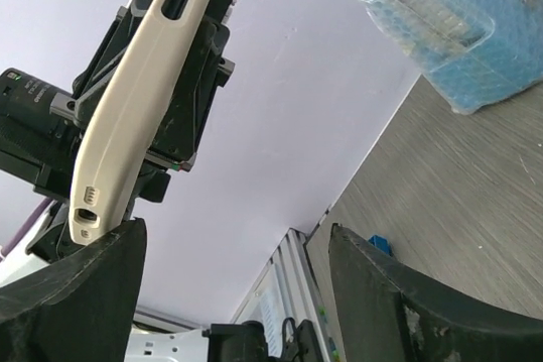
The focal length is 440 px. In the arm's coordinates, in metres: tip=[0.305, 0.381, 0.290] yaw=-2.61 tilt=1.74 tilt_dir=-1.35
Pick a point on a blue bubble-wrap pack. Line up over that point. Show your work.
Blue bubble-wrap pack: at (447, 9)
Spot straight below the gripper: right of the image
Error right in the image ≈ 0.115 m (measured parallel to the ground, though from here the point appears left of the landing spot)
Error up in the image ≈ 0.288 m
Image right, in the arm's axes = (cos(yaw), sin(yaw)) = (cos(-2.61), sin(-2.61)) = (-0.862, -0.507)
Image up, in the arm's axes = (-sin(yaw), cos(yaw)) = (0.507, -0.862)
Move = error right × image right + error up × image up = 0.115 × (-0.862, -0.507) + 0.288 × (0.507, -0.862) = (0.047, -0.307) m
Goal = tip + move = (0.305, 0.381) + (0.047, -0.307) = (0.352, 0.074) m
Distance to move = √(0.047² + (-0.307)²) = 0.311 m
Lined up before the move (within 0.02 m)? 0.311 ≥ 0.02, so no
